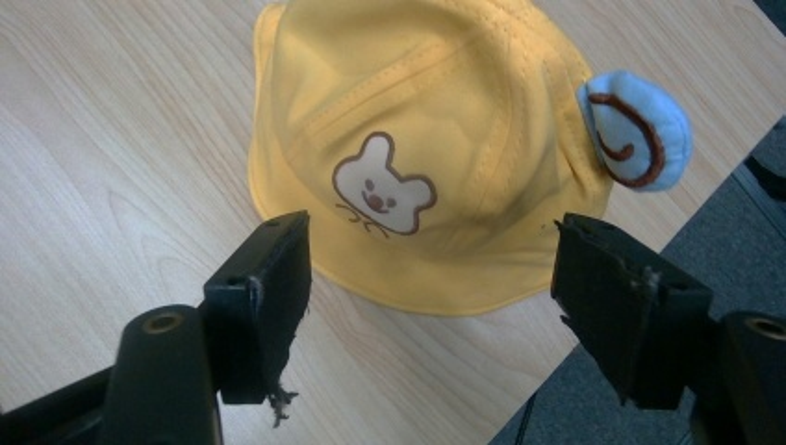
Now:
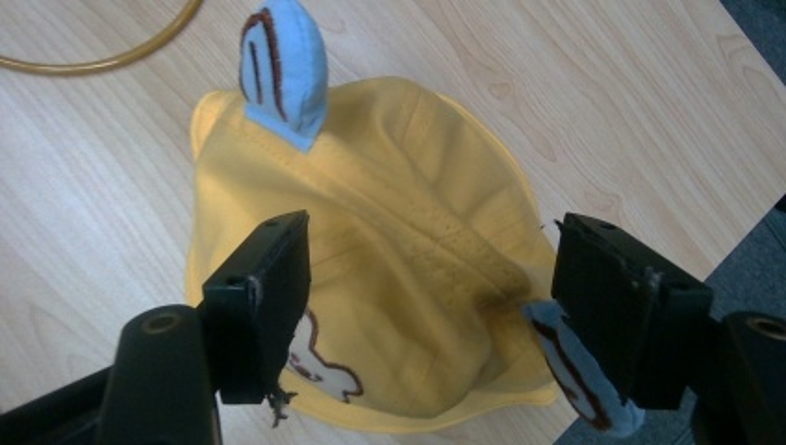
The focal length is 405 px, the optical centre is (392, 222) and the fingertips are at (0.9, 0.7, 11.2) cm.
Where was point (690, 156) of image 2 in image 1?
[693, 81]
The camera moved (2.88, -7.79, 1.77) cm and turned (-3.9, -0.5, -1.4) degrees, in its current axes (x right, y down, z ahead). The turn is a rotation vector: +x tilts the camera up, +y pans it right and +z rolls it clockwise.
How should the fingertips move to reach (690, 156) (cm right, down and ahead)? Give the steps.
Same point in image 1: (693, 81)
Lens distortion: small
Corrected for the turn = (693, 81) rotated by (3.9, 0.5, 1.4) degrees = (710, 56)
Parallax in y = 56 - 156 = -100 px
Pixels from centre = 56 - 222 = -166 px
Depth = (focal length * move down - pixels from centre * move ahead) / parallax = (405 * (-7.79) - (-166) * 1.77) / (-100) = (-3154.95 - (-293.82)) / (-100) = -2861.13 / (-100) = 28.6 cm
Right of the camera ~ 21.3 cm
Down from the camera ~ -4.7 cm
From the fingertips = (right, down, depth) - fingertips = (21.3, -4.7, 28.6) - (0.9, 0.7, 11.2) = (20.4, -5.4, 17.4) cm
Between the fingers? no
